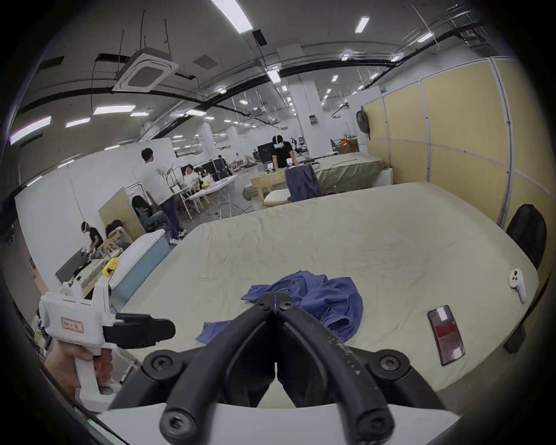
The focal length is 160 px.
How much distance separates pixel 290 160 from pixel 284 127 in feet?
18.791

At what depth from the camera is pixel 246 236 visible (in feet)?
3.046

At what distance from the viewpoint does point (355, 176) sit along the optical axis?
1.934 meters

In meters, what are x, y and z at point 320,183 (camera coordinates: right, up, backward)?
(0.557, 0.516, -2.068)

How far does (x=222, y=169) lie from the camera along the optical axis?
22.896ft

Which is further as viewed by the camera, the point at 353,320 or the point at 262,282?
the point at 262,282

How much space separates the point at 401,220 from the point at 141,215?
14.227 ft

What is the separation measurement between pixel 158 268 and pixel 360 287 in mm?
1121

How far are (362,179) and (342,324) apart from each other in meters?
2.060

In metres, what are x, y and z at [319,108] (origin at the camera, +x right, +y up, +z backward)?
(1.632, 4.526, -5.338)

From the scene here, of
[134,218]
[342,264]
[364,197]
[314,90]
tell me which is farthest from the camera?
[314,90]

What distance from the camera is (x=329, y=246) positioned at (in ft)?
2.134

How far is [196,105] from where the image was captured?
5214 mm

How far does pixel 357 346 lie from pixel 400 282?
239mm

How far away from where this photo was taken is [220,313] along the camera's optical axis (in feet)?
1.594

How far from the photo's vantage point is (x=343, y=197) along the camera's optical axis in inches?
41.26

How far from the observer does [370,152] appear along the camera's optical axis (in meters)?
2.729

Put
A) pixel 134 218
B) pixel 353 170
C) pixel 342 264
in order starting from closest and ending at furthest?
pixel 342 264 < pixel 353 170 < pixel 134 218

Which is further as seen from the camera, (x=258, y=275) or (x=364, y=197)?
(x=364, y=197)

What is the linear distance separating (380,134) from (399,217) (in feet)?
7.472

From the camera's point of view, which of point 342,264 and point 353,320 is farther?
point 342,264

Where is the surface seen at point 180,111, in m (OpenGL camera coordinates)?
(-4.359, 4.980, -5.397)

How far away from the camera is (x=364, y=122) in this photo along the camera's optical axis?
241.1 cm
